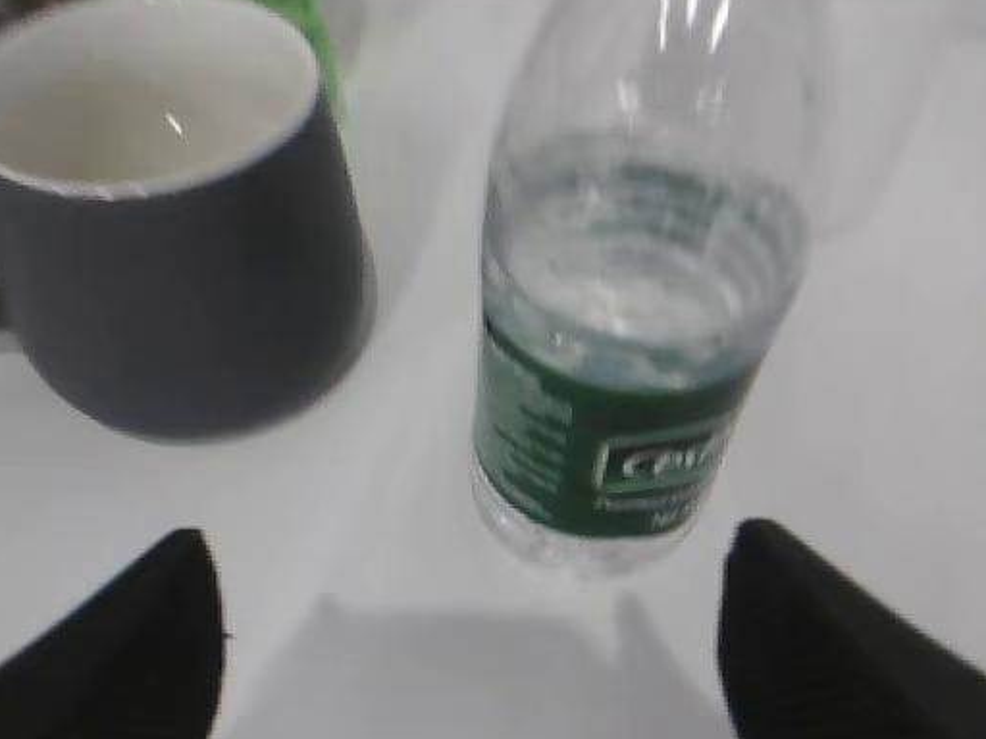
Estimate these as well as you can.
In this image, is the bottle at pixel (619, 299) less than 3 centimeters from the tips of the fingers? Yes or no? -> no
